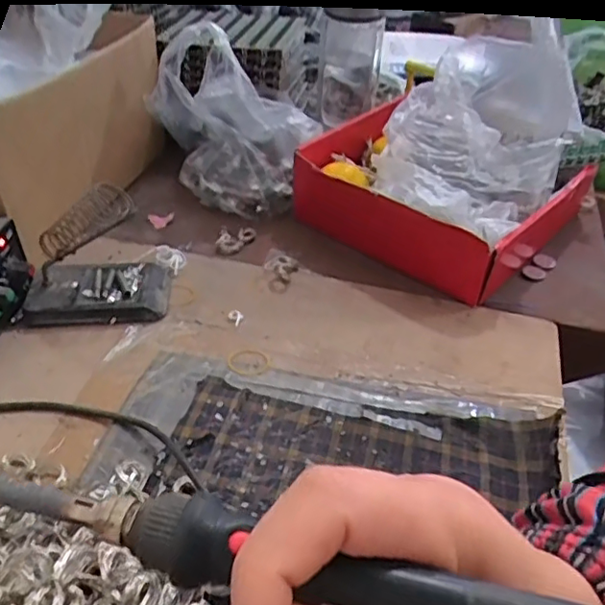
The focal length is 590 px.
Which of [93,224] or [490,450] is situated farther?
[93,224]

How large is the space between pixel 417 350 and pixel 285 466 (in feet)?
0.485

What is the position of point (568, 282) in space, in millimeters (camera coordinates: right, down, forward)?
(229, -17, 511)

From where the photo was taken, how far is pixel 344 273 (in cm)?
52.6

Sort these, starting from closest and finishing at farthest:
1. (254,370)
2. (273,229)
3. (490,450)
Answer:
(490,450)
(254,370)
(273,229)

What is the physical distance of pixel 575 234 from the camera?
57.7cm

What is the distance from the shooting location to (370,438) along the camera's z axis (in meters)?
0.382

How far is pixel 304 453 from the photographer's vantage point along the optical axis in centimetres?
37.3

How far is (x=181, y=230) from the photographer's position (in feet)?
1.897

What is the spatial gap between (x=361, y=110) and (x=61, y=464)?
1.617 ft

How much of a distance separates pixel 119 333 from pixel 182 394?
0.284 feet

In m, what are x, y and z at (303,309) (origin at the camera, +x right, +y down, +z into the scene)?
(0.001, 0.006, 0.490)

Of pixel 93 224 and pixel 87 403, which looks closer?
pixel 87 403

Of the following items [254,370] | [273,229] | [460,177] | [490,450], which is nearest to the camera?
[490,450]

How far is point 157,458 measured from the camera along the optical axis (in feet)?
1.208

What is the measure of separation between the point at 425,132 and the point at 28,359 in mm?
395

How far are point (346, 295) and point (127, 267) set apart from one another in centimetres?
18.6

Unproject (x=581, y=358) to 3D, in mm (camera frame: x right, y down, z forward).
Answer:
(236, 48, 503)

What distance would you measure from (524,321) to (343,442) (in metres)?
0.199

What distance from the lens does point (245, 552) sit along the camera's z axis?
140mm

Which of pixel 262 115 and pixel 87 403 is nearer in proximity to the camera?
pixel 87 403

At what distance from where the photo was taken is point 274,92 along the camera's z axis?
0.643 meters

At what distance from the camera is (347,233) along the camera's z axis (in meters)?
0.547
